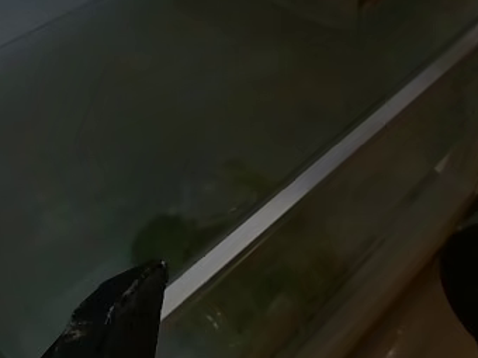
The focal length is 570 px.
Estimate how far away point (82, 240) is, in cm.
37.1
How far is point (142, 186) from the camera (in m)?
0.41
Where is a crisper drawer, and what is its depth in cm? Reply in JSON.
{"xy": [259, 211], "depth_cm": 36.6}
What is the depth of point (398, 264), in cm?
64.7
